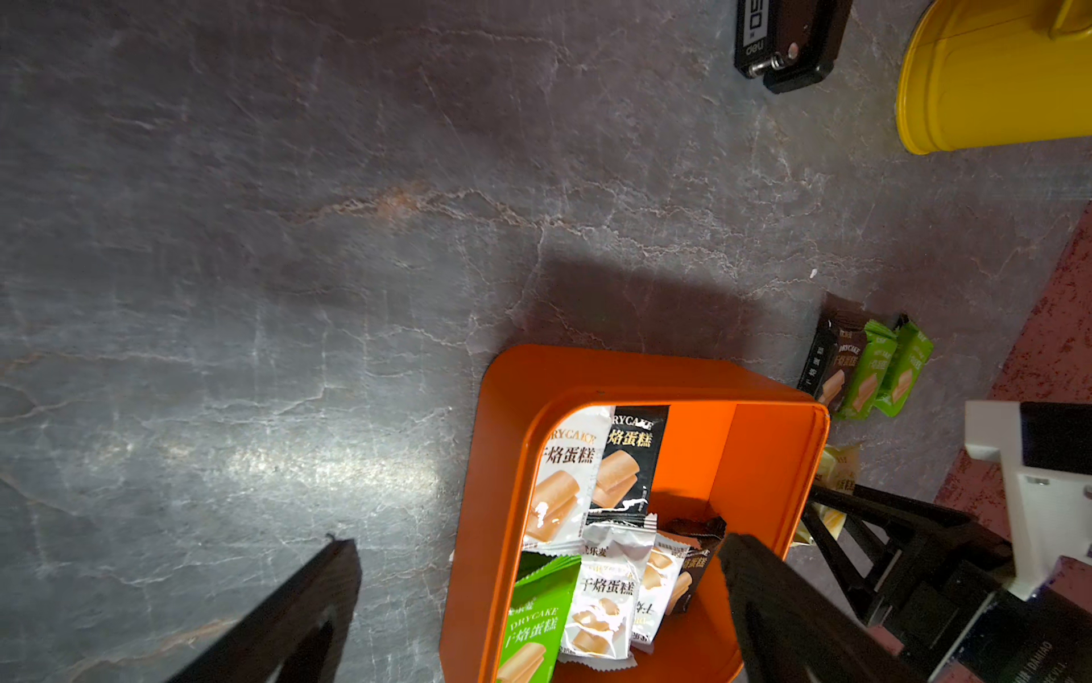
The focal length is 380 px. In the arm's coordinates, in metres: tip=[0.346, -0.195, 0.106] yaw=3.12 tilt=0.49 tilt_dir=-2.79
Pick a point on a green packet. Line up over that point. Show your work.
Green packet: at (881, 345)
Spot straight below the gripper: (450, 400)
Offset right in the image: about 0.337 m
Offset up in the image: about -0.018 m (as if seen from straight overhead; perspective puts the point's pixel above the landing spot)
Image right, in the arm's axes = (cos(yaw), sin(yaw)) = (cos(3.12), sin(3.12)) = (-1.000, 0.022)
Image up, in the arm's axes = (-sin(yaw), cos(yaw)) = (-0.022, -1.000)
Move = offset right * image right + offset up * image up = 0.337 * (-1.000, 0.022) + (-0.018) * (-0.022, -1.000) = (-0.337, 0.025) m
Goal = tip + move = (0.346, -0.195) + (-0.337, 0.025) = (0.009, -0.170) m
Distance to move = sqrt((-0.337)^2 + 0.025^2) = 0.338 m
Lined up to begin with (within 0.02 m)? 0.338 >= 0.02, so no
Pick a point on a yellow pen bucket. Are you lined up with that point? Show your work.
Yellow pen bucket: at (995, 81)
Spot straight below the gripper: (450, 400)
Offset right in the image: about 0.302 m
Offset up in the image: about 0.142 m
Image right, in the arm's axes = (cos(yaw), sin(yaw)) = (cos(3.12), sin(3.12)) = (-1.000, 0.022)
Image up, in the arm's axes = (-sin(yaw), cos(yaw)) = (-0.022, -1.000)
Move = offset right * image right + offset up * image up = 0.302 * (-1.000, 0.022) + 0.142 * (-0.022, -1.000) = (-0.305, -0.135) m
Goal = tip + move = (0.346, -0.195) + (-0.305, -0.135) = (0.041, -0.330) m
Distance to move = sqrt((-0.305)^2 + (-0.135)^2) = 0.334 m
Lined up (within 0.02 m)? 0.334 >= 0.02, so no
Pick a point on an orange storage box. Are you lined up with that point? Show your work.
Orange storage box: at (745, 437)
Spot straight below the gripper: (450, 400)
Offset right in the image: about 0.190 m
Offset up in the image: about -0.059 m
Image right, in the arm's axes = (cos(yaw), sin(yaw)) = (cos(3.12), sin(3.12)) = (-1.000, 0.022)
Image up, in the arm's axes = (-sin(yaw), cos(yaw)) = (-0.022, -1.000)
Move = offset right * image right + offset up * image up = 0.190 * (-1.000, 0.022) + (-0.059) * (-0.022, -1.000) = (-0.189, 0.063) m
Goal = tip + move = (0.346, -0.195) + (-0.189, 0.063) = (0.157, -0.132) m
Distance to move = sqrt((-0.189)^2 + 0.063^2) = 0.199 m
Lined up (within 0.02 m)? 0.199 >= 0.02, so no
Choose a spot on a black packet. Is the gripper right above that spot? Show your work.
Black packet: at (703, 534)
Spot straight below the gripper: (450, 400)
Offset right in the image: about 0.152 m
Offset up in the image: about -0.114 m
Image right, in the arm's axes = (cos(yaw), sin(yaw)) = (cos(3.12), sin(3.12)) = (-1.000, 0.022)
Image up, in the arm's axes = (-sin(yaw), cos(yaw)) = (-0.022, -1.000)
Move = offset right * image right + offset up * image up = 0.152 * (-1.000, 0.022) + (-0.114) * (-0.022, -1.000) = (-0.149, 0.117) m
Goal = tip + move = (0.346, -0.195) + (-0.149, 0.117) = (0.197, -0.078) m
Distance to move = sqrt((-0.149)^2 + 0.117^2) = 0.189 m
Lined up (within 0.02 m)? 0.189 >= 0.02, so no
